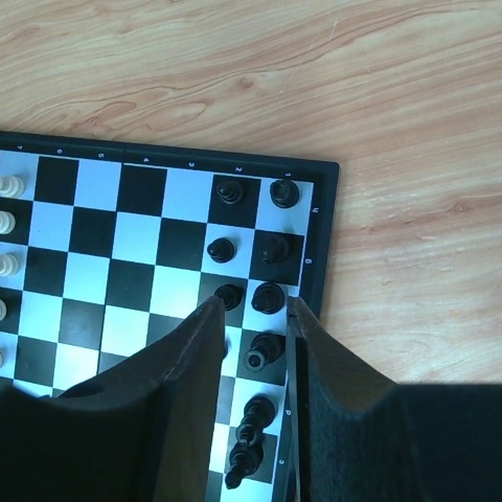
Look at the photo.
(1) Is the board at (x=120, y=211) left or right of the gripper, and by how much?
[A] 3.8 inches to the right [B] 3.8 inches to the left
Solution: B
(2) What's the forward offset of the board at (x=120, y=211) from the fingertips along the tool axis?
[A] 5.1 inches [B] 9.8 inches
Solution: A
